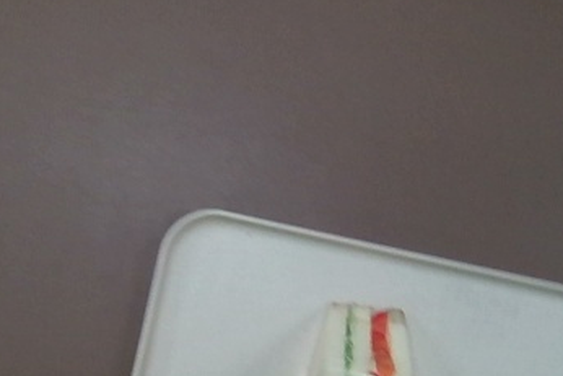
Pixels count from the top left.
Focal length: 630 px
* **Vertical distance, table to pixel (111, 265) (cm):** 0.0
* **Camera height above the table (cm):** 41.3
